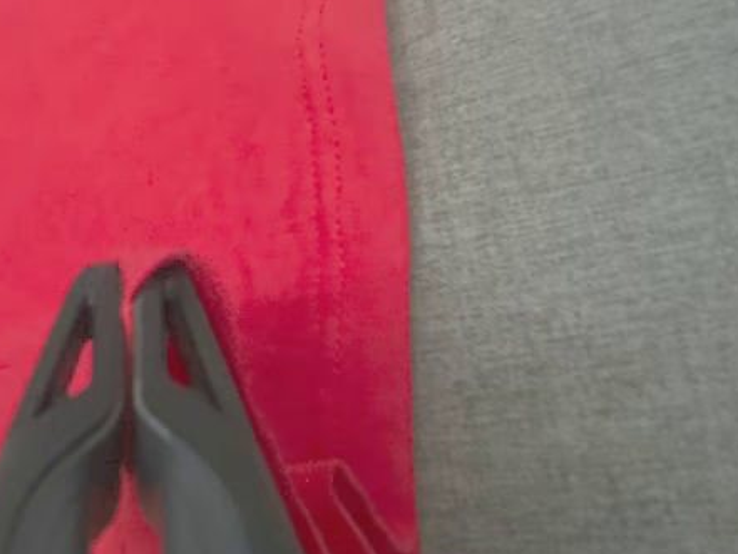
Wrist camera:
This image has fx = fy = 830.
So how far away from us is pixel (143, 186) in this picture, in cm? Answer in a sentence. Seen from the camera, pixel (143, 186) lies at a depth of 17.8 centimeters.
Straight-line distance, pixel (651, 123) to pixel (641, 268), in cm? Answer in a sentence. In the real scene, pixel (651, 123) and pixel (641, 268) are separated by 2.4 centimeters, point to point.
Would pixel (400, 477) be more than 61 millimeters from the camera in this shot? Yes
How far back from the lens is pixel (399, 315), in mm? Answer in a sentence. In camera coordinates, pixel (399, 315) has a depth of 154 millimeters.
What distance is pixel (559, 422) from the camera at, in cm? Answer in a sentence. In camera coordinates, pixel (559, 422) has a depth of 14.2 centimeters.
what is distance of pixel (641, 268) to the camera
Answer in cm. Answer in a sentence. Looking through the camera, pixel (641, 268) is about 14.4 centimeters away.
